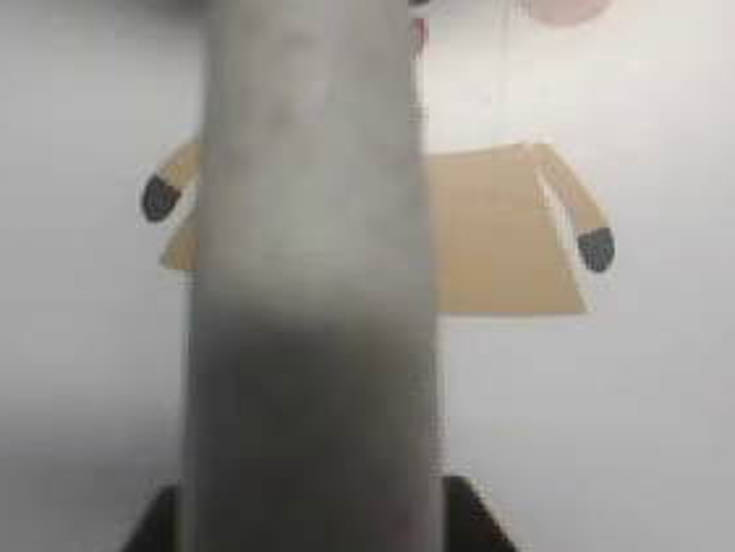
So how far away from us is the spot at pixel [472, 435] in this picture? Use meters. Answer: 0.183 meters.
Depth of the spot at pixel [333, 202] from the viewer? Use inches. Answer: 3.6 inches.
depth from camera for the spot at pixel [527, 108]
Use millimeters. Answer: 180 millimeters.
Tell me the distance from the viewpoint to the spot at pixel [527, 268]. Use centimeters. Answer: 18.1 centimeters.
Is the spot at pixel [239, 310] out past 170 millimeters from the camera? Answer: No.
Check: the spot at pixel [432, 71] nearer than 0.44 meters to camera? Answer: Yes.
